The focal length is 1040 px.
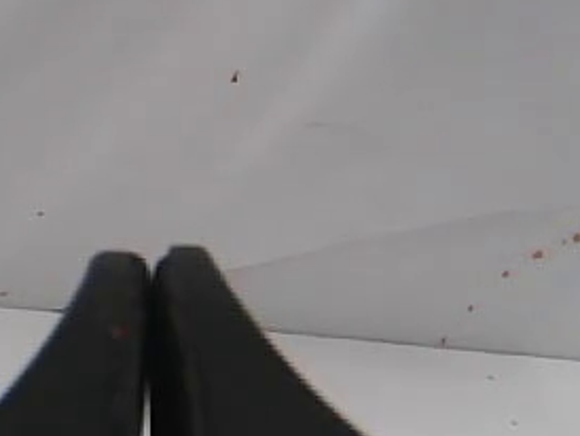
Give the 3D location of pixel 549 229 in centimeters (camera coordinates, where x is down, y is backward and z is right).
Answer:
(0.6, -78.9, 18.3)

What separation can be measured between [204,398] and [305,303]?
71.3 cm

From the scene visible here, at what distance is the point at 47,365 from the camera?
0.294 ft

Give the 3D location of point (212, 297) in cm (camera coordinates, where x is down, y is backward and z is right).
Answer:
(0.8, -10.6, -0.8)

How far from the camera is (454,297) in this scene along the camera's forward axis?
812 mm

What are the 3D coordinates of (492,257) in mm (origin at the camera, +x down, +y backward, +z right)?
(26, -796, 144)

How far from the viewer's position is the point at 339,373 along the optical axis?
76.3 centimetres

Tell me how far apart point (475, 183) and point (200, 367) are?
68.2cm

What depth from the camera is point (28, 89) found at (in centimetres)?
66.6

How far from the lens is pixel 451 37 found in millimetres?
691

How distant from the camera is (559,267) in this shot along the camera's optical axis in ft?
2.654

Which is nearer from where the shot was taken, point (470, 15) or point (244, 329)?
point (244, 329)

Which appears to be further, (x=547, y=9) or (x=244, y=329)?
(x=547, y=9)

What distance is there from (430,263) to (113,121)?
25.9 cm

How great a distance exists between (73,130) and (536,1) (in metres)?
0.312

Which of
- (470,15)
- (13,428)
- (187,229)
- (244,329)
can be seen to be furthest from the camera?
(187,229)

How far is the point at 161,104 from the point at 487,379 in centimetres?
31.7

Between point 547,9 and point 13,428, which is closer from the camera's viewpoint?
point 13,428

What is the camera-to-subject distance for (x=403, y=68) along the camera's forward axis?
0.699m

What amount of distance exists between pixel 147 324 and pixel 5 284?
2.226 feet

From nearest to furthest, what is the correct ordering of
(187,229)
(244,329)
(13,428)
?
(13,428) → (244,329) → (187,229)

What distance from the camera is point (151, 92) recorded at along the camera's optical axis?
26.81 inches

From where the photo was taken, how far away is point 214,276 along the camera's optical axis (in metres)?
0.108
